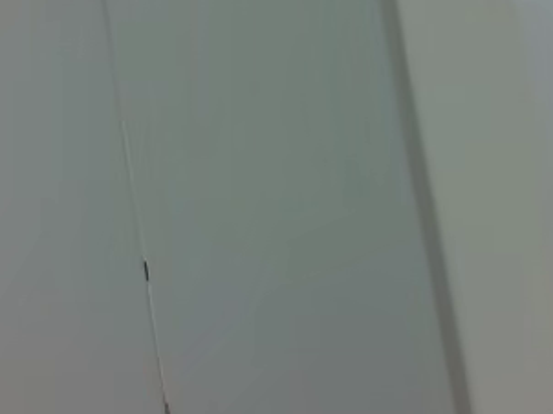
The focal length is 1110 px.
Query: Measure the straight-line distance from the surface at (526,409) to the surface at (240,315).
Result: My estimate is 343 mm.
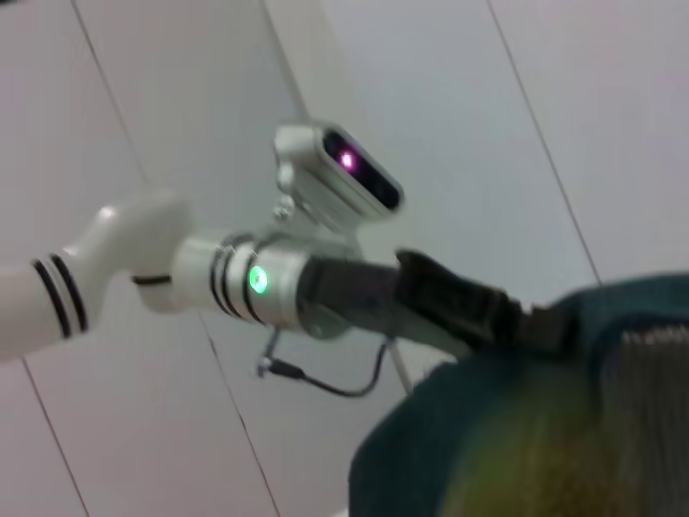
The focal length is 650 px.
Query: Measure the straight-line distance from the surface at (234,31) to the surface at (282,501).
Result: My estimate is 959 mm.
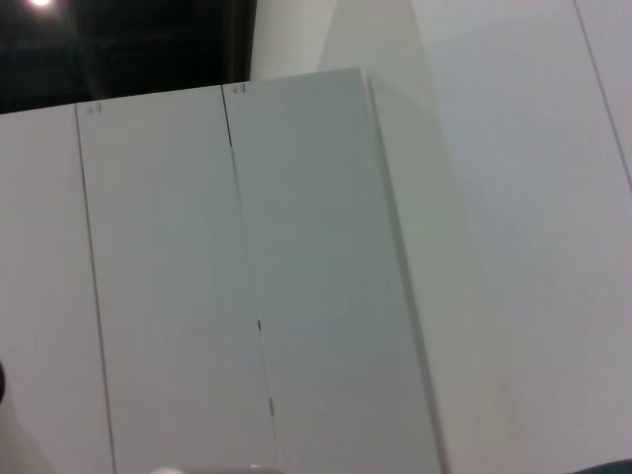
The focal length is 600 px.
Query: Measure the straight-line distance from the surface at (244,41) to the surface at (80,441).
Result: My estimate is 3016 mm.
